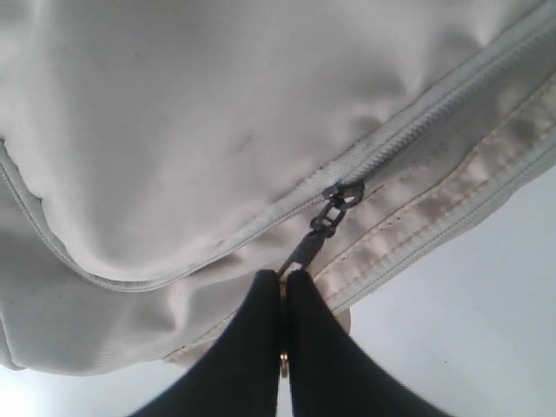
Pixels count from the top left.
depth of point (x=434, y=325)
0.309 m.
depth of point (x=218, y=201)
0.171 m.
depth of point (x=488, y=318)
0.301 m.
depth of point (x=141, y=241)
0.171 m.
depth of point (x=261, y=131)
0.168 m.
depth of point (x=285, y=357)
0.099 m.
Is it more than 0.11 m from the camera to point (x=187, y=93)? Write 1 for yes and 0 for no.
1
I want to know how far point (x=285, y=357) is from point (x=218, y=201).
0.083 m.
